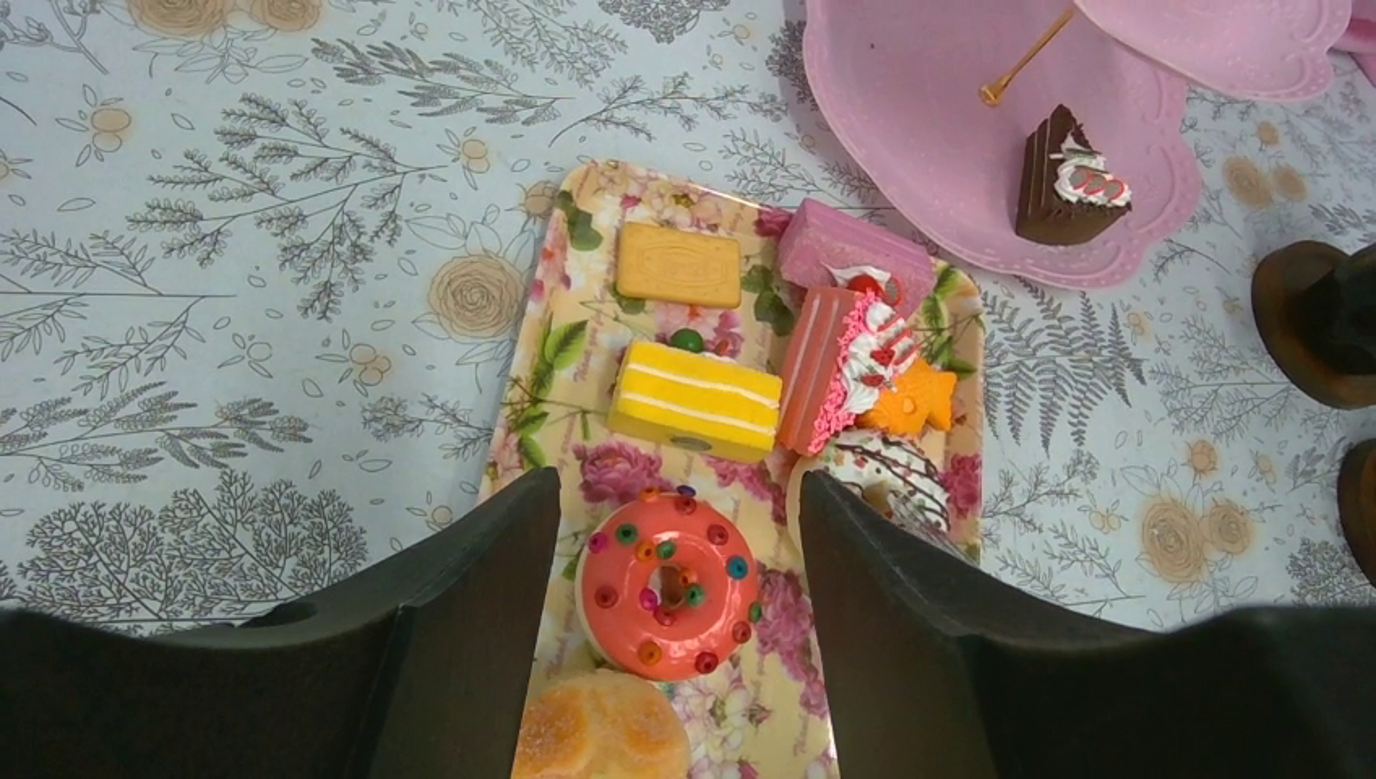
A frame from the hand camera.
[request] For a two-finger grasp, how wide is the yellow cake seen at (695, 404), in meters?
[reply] Around 0.037 meters, I'd say.
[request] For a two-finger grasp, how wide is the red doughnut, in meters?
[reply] Around 0.065 meters, I'd say.
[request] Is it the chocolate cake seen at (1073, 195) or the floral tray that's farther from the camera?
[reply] The chocolate cake lies farther out.
